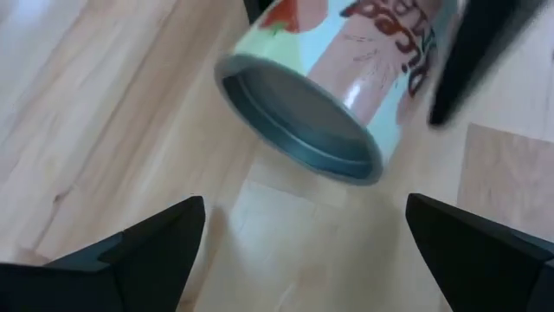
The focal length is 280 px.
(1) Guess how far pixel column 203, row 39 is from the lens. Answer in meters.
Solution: Around 0.152 m.
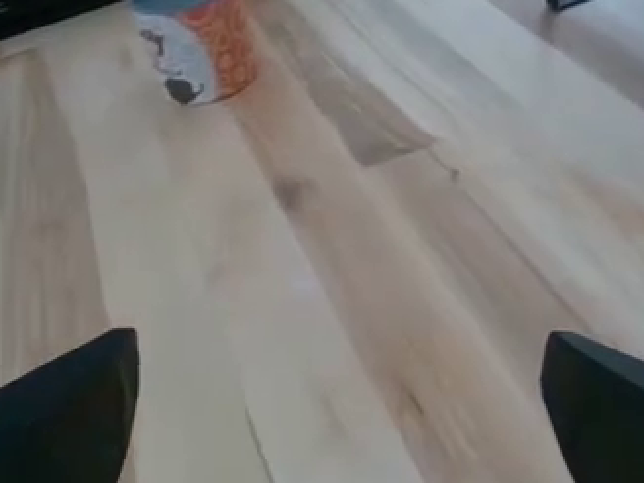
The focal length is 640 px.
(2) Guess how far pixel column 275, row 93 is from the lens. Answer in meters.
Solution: Around 0.365 m.
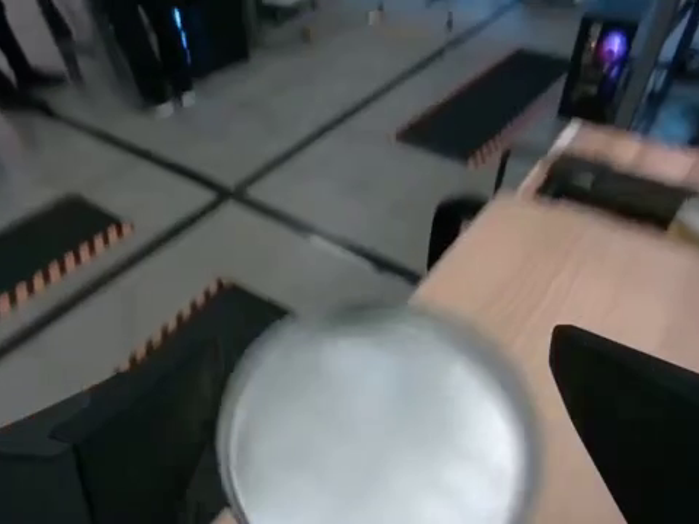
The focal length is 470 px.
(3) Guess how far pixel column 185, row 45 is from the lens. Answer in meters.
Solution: Around 2.801 m.
